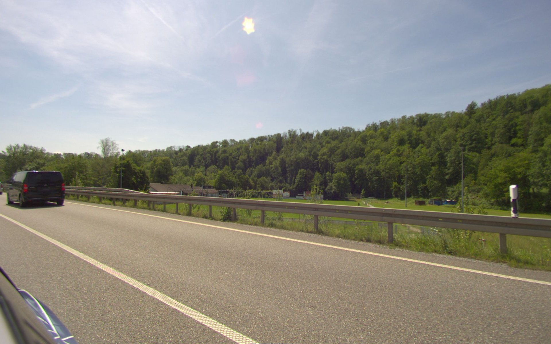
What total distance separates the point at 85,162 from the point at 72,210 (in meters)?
69.2

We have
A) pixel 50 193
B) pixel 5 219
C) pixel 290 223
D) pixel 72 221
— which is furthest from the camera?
pixel 290 223

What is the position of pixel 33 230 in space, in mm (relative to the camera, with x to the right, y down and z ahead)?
(-6975, 1699, 8397)

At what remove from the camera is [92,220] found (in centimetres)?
1021

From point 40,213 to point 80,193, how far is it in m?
6.93

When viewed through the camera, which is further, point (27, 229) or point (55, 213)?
point (55, 213)

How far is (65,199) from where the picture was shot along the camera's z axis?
14.6m

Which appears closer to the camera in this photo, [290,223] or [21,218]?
[21,218]

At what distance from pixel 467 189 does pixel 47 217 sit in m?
17.2

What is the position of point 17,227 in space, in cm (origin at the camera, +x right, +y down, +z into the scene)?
(-794, 171, 897)

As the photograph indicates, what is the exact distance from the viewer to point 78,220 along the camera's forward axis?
404 inches

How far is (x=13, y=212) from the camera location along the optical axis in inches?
527

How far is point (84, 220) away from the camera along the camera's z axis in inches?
404

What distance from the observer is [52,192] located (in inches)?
564

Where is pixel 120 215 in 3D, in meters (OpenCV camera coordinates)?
(-6.12, 1.75, 11.63)

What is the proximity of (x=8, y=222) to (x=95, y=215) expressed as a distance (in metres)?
2.62

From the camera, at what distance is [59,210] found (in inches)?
538

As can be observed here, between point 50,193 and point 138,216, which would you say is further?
point 50,193

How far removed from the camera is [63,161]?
71.9 m

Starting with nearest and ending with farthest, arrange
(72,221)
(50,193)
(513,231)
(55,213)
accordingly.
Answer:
(513,231), (72,221), (55,213), (50,193)

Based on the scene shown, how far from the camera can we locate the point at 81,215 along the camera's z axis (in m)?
11.9

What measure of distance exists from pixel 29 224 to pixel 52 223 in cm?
63

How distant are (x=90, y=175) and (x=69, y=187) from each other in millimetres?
65603
